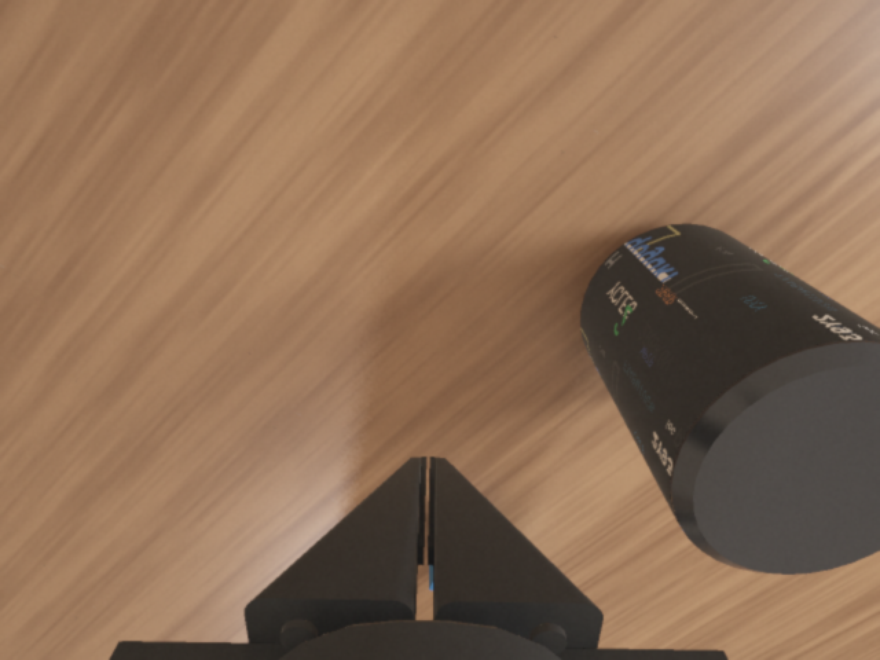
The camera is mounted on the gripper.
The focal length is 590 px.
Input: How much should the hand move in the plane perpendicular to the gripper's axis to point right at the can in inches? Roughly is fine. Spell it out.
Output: Right by three inches, then up by one inch
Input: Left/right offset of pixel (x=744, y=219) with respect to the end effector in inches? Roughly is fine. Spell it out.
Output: Right by five inches
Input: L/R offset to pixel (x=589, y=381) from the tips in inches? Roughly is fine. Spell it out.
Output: Right by three inches
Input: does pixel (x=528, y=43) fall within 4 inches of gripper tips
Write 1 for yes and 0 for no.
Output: 0
